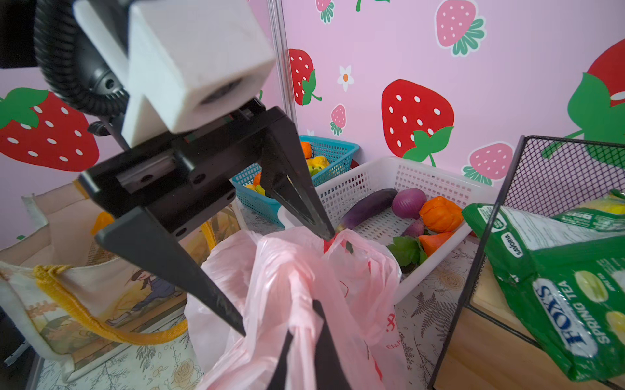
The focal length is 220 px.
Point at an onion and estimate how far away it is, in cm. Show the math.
Pixel: (411, 199)
Edges: (407, 217), (410, 188)
Size in the image = sqrt((410 - 407)^2 + (217 - 188)^2) = 29 px
Physical size: about 6.0 cm
Depth = focal length * physical size / size in the image = 220 * 6.0 / 29 = 45.5 cm
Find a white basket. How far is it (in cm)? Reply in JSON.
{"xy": [389, 172], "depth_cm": 57.2}
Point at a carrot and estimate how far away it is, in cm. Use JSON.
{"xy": [433, 242], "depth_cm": 36.3}
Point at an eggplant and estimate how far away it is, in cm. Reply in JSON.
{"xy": [372, 205], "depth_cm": 51.2}
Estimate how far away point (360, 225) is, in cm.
50.6
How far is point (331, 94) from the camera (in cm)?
67.9
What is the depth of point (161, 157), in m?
0.11
